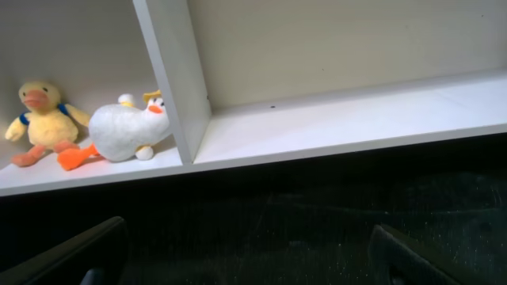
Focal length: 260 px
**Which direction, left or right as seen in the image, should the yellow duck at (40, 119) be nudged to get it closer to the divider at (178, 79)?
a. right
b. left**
a

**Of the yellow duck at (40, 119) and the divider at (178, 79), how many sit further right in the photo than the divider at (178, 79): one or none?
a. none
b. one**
a

